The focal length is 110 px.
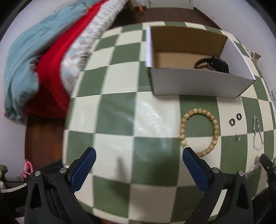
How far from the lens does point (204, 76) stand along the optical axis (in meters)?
0.111

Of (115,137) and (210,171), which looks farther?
(115,137)

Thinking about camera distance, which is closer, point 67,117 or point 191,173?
point 191,173

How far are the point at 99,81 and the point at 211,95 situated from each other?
227mm

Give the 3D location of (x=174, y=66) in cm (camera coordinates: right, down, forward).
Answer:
(7.0, -9.9, 18.3)

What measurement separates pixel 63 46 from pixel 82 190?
46.3 centimetres

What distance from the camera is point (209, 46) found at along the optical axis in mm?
152

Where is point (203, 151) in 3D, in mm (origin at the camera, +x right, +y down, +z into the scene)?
(99, 52, 135)

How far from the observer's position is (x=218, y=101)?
149 millimetres

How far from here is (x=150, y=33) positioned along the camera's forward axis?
0.141 meters

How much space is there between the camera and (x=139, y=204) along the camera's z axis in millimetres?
130

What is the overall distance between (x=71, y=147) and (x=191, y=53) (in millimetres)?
328

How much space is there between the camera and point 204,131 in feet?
0.469

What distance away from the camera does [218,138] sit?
0.134 m

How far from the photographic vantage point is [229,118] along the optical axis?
5.38 inches

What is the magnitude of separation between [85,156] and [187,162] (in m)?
0.100

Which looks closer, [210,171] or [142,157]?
[210,171]
